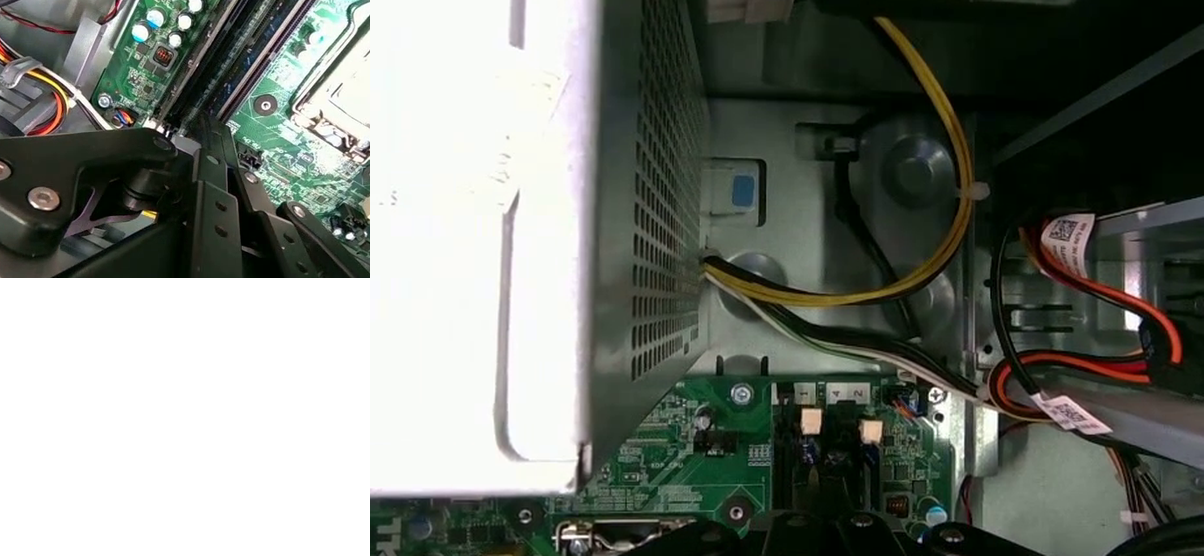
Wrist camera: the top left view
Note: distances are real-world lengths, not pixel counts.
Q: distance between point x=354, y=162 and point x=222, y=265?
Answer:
About 0.148 metres.
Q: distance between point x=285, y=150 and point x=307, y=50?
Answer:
About 0.055 metres.
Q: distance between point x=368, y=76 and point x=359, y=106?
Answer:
About 0.015 metres.
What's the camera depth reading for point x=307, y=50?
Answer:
About 0.166 metres.
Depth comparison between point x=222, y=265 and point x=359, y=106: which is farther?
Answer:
Point x=359, y=106.
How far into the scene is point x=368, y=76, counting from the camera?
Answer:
About 0.165 metres.
